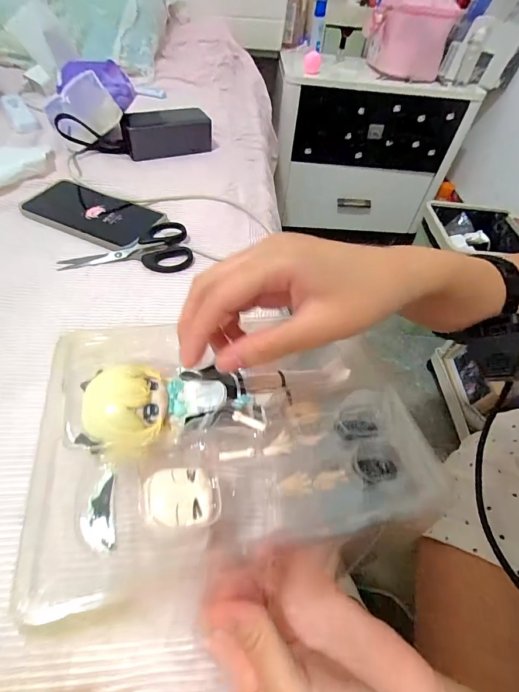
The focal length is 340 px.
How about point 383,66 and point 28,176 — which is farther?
point 383,66

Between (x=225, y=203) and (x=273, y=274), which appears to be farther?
(x=225, y=203)

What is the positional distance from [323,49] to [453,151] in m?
0.464

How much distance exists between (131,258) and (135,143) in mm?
252

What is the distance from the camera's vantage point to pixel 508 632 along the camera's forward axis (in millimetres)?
216

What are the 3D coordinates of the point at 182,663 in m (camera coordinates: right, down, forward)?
(-0.038, 0.159, 0.169)

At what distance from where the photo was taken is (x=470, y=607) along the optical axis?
0.773 feet

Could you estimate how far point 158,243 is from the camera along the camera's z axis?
0.363 m

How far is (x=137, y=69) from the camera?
69.4 cm

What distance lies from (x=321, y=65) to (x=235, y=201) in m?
0.682

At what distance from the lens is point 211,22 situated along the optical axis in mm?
855

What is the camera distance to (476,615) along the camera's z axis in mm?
230

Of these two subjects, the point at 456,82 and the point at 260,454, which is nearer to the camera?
the point at 260,454

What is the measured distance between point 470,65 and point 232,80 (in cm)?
61.5

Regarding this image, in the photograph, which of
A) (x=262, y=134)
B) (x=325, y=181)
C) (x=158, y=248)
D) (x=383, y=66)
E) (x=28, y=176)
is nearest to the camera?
(x=158, y=248)

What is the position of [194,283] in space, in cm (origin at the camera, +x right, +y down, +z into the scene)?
(-3.6, -3.4, 18.6)

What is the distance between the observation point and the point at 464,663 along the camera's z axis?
0.204 metres

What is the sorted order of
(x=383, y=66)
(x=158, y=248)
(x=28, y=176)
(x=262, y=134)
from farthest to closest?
(x=383, y=66) → (x=262, y=134) → (x=28, y=176) → (x=158, y=248)

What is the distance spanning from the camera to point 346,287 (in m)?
0.164

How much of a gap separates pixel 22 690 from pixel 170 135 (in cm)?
59.5

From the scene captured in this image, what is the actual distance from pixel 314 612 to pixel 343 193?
1086 mm

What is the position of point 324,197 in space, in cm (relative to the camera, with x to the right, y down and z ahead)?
(20.2, -46.6, 105.6)

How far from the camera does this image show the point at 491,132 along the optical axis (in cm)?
93.5
